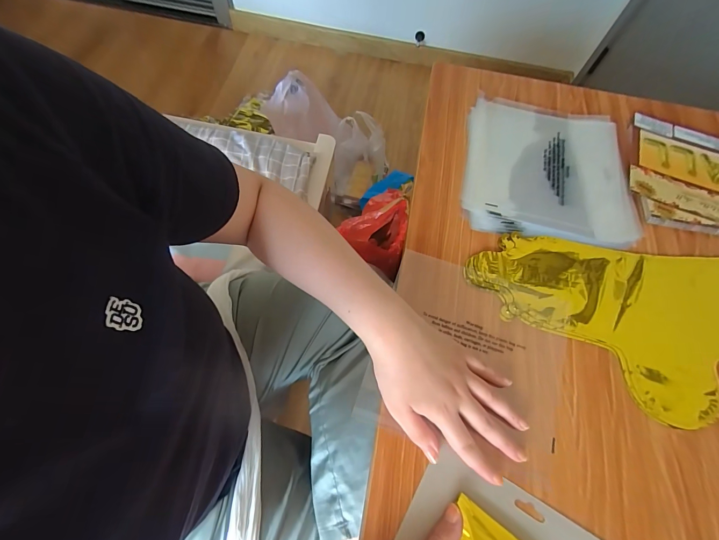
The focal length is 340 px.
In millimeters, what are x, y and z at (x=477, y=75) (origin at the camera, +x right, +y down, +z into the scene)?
(183, -302, 522)

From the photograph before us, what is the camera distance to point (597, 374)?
1.174ft

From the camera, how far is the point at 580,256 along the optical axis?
1.326 feet

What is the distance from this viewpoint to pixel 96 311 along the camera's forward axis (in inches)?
7.97

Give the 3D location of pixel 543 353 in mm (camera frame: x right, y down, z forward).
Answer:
(199, 90, 363)

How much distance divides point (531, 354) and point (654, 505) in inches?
6.39

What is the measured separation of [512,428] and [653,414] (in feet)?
0.488

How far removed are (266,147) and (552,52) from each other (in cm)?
139.9

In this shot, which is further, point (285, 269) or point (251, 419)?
point (251, 419)

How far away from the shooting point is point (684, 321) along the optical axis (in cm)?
38.3

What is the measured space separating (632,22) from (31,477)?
1815mm

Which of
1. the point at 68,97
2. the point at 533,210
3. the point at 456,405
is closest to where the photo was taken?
the point at 68,97

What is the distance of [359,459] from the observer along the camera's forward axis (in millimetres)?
460

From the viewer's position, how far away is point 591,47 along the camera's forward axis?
4.546 ft

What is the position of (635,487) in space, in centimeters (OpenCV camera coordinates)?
(26.1, 20.5, 31.8)

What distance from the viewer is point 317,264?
35.2cm

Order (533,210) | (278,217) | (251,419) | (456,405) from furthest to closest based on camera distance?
(251,419) → (533,210) → (278,217) → (456,405)

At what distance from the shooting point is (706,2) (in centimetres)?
105.2

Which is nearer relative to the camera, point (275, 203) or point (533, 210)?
point (275, 203)

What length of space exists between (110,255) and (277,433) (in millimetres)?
471

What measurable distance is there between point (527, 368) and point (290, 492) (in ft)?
1.205

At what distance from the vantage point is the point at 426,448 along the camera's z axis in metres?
0.313

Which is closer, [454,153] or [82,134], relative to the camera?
[82,134]
